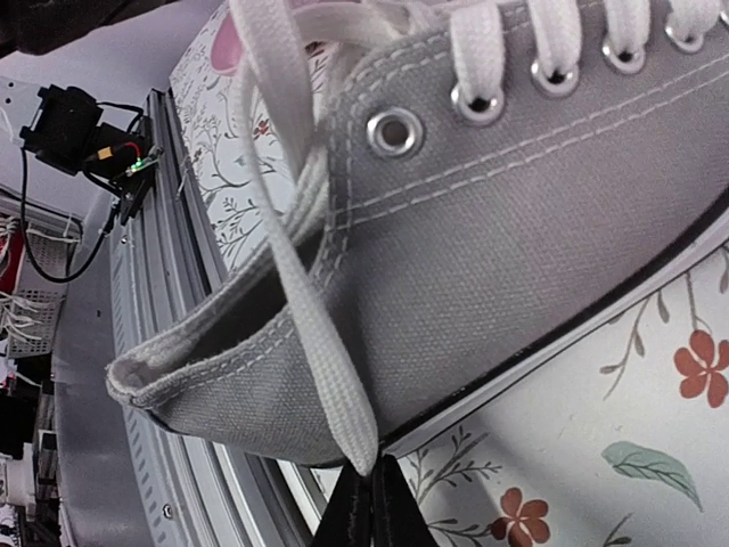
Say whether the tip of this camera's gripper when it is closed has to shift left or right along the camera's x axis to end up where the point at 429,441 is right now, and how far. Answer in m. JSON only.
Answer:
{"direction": "right", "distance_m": 0.018}

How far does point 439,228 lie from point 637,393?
68 millimetres

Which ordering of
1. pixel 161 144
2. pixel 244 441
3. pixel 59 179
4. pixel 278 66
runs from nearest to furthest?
pixel 278 66 < pixel 244 441 < pixel 161 144 < pixel 59 179

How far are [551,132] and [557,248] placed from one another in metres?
0.02

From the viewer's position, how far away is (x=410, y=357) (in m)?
0.07

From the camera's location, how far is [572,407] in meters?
0.09

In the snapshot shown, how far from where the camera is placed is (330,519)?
64 millimetres

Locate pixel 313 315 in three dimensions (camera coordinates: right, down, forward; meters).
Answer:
(-0.010, 0.008, 0.074)

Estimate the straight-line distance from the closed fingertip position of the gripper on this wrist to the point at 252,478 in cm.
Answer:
9.1

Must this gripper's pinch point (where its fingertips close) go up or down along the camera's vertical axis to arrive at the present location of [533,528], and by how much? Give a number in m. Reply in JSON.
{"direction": "down", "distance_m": 0.017}

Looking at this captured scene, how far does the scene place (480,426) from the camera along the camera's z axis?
0.10m

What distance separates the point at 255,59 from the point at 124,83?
653mm

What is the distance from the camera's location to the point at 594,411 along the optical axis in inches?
3.28

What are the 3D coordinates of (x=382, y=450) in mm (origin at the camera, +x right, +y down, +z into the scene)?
(4, 47, 94)

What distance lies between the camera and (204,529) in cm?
16.4

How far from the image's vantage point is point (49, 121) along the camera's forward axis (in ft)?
0.95

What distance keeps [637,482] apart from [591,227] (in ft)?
0.22

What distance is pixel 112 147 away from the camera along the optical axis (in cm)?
36.2

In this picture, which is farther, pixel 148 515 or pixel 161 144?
pixel 161 144

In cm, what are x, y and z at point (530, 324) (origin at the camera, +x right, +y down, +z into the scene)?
(3.2, 1.0, 7.1)

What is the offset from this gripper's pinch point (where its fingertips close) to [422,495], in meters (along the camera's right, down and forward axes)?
(0.016, 0.016, 0.012)

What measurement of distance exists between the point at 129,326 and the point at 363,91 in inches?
12.24

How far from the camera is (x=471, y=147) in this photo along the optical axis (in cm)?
6.4

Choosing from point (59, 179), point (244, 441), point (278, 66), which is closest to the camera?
point (278, 66)

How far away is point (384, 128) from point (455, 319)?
3.7 cm

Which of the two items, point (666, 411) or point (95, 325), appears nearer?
point (666, 411)

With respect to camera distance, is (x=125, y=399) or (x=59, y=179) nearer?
(x=125, y=399)
